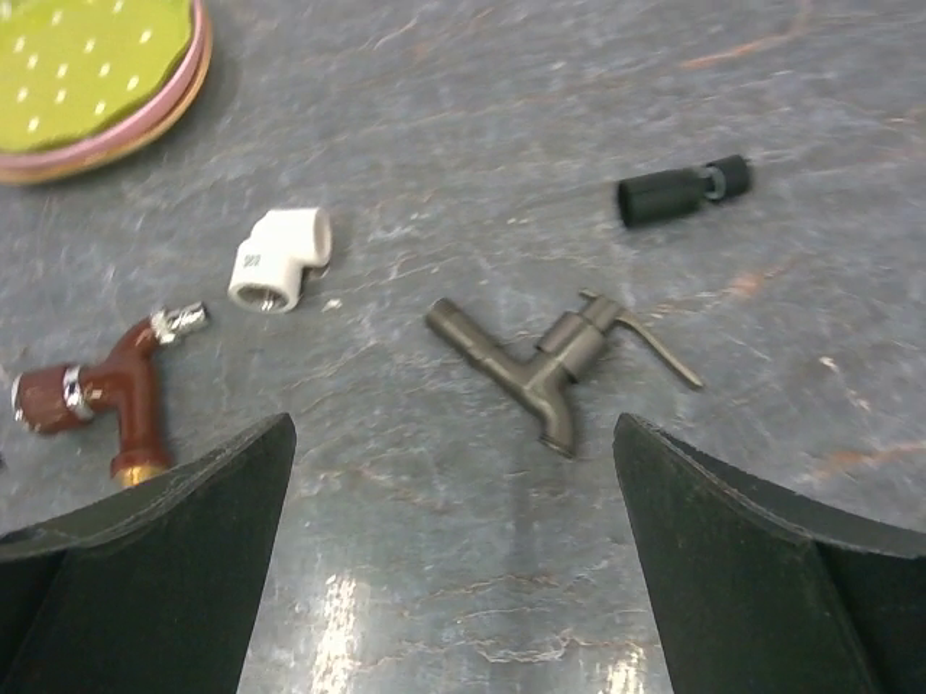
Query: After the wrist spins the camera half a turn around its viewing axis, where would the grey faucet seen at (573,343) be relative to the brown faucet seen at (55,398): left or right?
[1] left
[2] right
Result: 1
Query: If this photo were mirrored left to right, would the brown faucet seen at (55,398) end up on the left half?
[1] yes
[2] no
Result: 2
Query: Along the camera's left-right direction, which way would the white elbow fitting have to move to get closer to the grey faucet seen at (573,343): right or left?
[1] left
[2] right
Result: 2
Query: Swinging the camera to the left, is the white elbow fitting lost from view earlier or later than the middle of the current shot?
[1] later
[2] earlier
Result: 1
